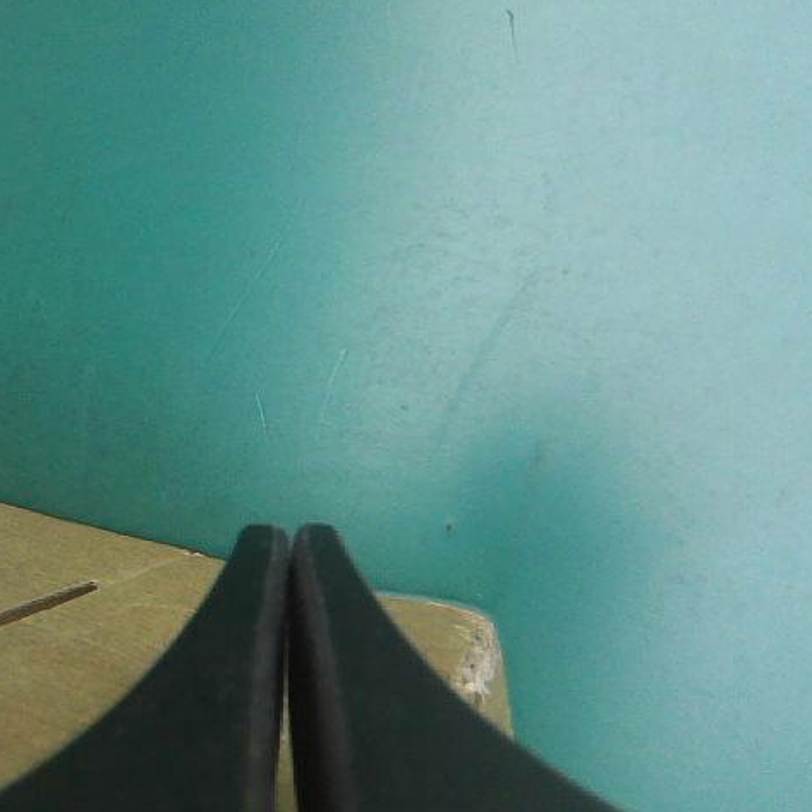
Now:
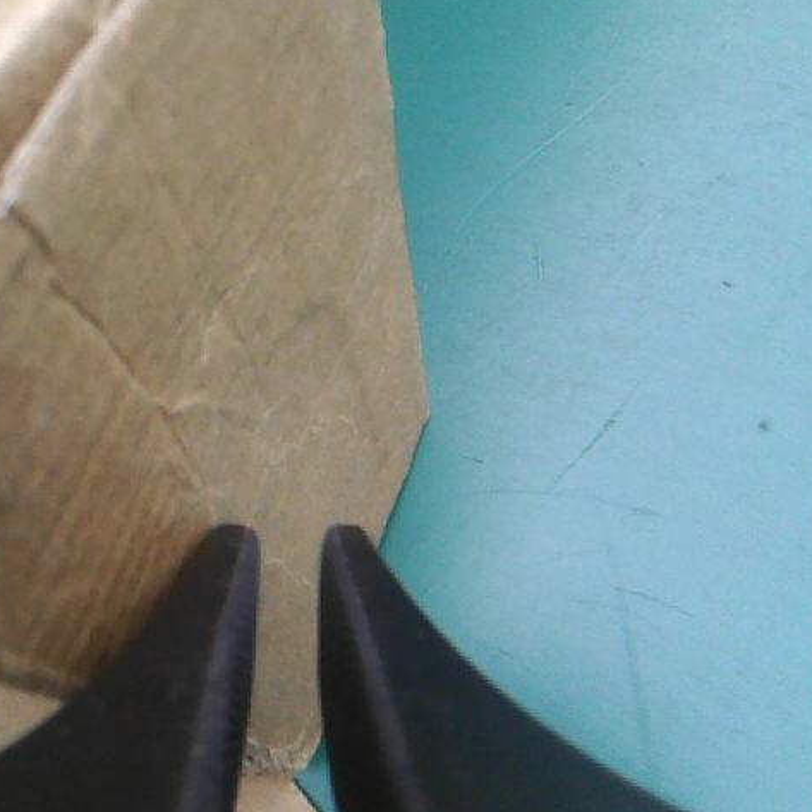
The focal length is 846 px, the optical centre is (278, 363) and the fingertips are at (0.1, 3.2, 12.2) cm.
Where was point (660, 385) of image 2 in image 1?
[370, 504]
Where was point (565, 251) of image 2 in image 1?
[278, 402]
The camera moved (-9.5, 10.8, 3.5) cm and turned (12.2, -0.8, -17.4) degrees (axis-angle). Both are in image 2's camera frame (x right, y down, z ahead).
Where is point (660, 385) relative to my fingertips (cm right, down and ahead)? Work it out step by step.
Match in image 1: (370, 504)
Lens distortion: small
Without the rotation = (370, 504) rotated by (-12.2, 0.8, 17.4) degrees = (310, 722)
Shift in x = 310 − 660 = -350 px
Pixels from centre = 310 − 278 = 32 px
Depth = (focal length × move right − pixels from centre × move ahead) ÷ shift = (846 × (-9.5) − 32 × 3.5) ÷ (-350) = (-8037 − 112) ÷ (-350) = -8149 ÷ (-350) = 23.3 cm
Right of the camera = (x − centre x) × depth ÷ focal length = (660 − 278) × 23.3 ÷ 846 = 10.5 cm
Down from the camera = (y − centre y) × depth ÷ focal length = (385 − 363) × 23.3 ÷ 846 = 0.6 cm
From the fingertips = (right, down, depth) − fingertips = (10.5, 0.6, 23.3) − (0.1, 3.2, 12.2) = (10.4, -2.6, 11.1) cm
If I closed now, would that point be between the fingertips? no
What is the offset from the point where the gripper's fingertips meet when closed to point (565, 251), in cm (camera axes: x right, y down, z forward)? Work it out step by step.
Match in image 1: (278, 402)
Lens distortion: small
Without the rotation = (278, 402) rotated by (-12.2, 0.8, 17.4) degrees = (250, 584)
Shift in y = 584 − 251 = 333 px
Pixels from centre = 584 − 363 = 221 px
Depth = (focal length × move down − pixels from centre × move ahead) ÷ shift = (846 × 10.8 − 221 × 3.5) ÷ 333 = (9136.8 − 773.5) ÷ 333 = 8363.3 ÷ 333 = 25.1 cm
Right of the camera = (x − centre x) × depth ÷ focal length = (565 − 278) × 25.1 ÷ 846 = 8.5 cm
Down from the camera = (y − centre y) × depth ÷ focal length = (251 − 363) × 25.1 ÷ 846 = -3.3 cm
From the fingertips = (right, down, depth) − fingertips = (8.5, -3.3, 25.1) − (0.1, 3.2, 12.2) = (8.4, -6.5, 12.9) cm
If I closed now, would that point be between the fingertips? no
